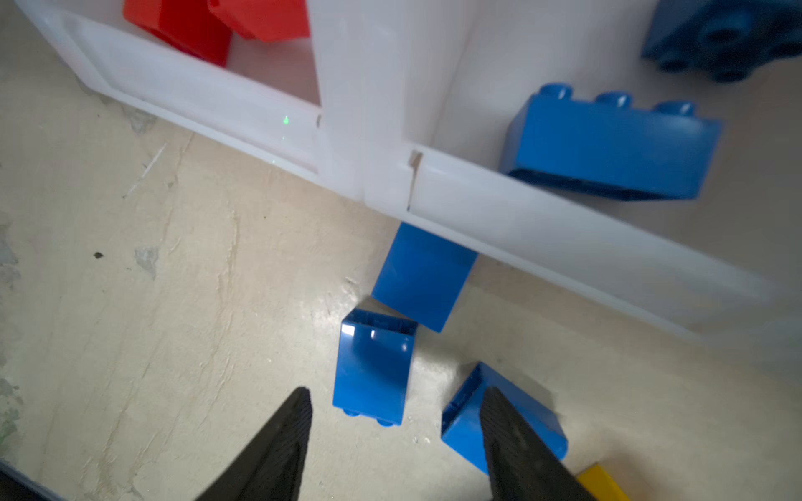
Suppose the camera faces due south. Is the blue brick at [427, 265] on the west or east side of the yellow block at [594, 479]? east
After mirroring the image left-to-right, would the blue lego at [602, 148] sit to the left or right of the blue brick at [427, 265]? left
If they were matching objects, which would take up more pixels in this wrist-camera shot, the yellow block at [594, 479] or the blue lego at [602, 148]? the blue lego
